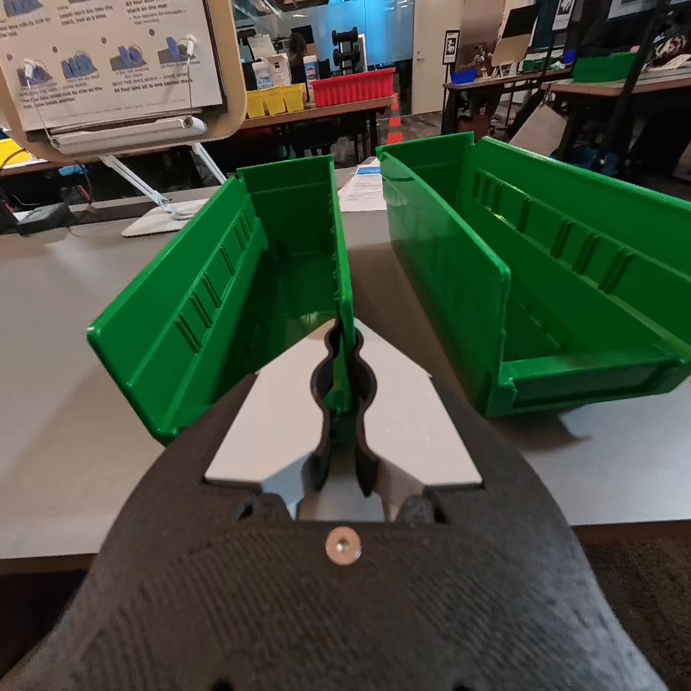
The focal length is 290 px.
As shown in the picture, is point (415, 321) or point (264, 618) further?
point (415, 321)

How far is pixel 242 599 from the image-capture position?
1.72 inches

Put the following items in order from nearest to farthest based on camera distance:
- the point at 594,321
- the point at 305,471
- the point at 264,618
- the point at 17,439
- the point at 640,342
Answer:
the point at 264,618 < the point at 305,471 < the point at 640,342 < the point at 594,321 < the point at 17,439

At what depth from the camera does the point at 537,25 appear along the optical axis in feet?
11.23

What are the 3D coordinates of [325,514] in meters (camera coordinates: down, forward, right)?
(0.087, 0.150, -0.010)

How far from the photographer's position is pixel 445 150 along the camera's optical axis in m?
0.32

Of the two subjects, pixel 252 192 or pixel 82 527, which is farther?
pixel 252 192

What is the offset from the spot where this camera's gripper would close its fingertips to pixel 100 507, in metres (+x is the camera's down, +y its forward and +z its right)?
(0.107, 0.013, -0.140)

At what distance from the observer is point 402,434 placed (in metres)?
0.07

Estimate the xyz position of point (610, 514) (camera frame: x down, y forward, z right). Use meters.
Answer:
(0.079, 0.135, 0.124)

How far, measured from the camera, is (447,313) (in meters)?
0.19

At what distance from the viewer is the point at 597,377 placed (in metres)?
0.14

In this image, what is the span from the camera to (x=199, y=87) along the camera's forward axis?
38.1 cm

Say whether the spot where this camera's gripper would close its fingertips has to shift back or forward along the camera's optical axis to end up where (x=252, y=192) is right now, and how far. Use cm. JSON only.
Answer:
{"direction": "forward", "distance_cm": 16.4}

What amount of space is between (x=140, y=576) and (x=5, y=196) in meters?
0.96

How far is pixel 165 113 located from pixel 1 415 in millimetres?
406

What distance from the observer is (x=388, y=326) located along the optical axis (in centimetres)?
25.3

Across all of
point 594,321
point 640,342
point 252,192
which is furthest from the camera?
point 252,192

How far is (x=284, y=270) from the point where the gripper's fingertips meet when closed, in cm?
22.4

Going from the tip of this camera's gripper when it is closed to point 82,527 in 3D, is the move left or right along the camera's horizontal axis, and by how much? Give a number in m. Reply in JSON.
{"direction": "left", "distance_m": 0.144}

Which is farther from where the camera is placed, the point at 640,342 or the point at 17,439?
the point at 17,439

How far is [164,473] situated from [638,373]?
0.19 meters

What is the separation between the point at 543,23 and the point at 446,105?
1217 millimetres

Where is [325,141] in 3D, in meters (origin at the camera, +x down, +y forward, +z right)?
(-1.164, 1.652, -0.114)

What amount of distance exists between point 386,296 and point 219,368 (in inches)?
6.62

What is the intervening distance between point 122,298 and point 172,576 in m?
0.12

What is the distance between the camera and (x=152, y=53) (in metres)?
0.37
